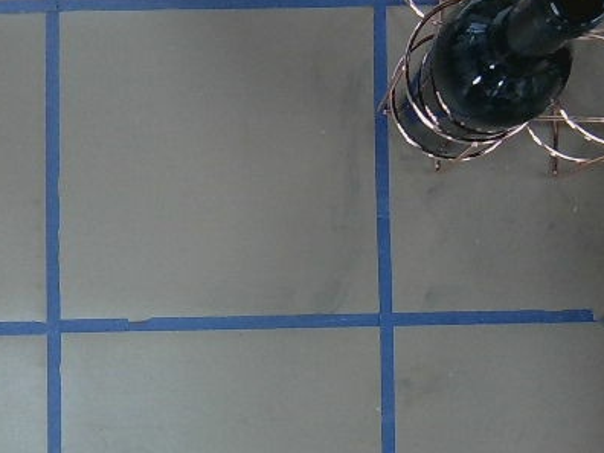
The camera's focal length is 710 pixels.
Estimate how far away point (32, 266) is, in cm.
51.8
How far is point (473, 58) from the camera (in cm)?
34.9
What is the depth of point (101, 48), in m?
0.521
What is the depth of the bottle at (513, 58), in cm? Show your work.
Actual size ≈ 7.0 cm
Edge pixels: (444, 18), (563, 87)
Size in pixels = √((563 − 444)² + (87 − 18)²) = 138 px
Distance = focal length × actual size / size in pixels = 710 × 7.0 / 138 = 36.0 cm
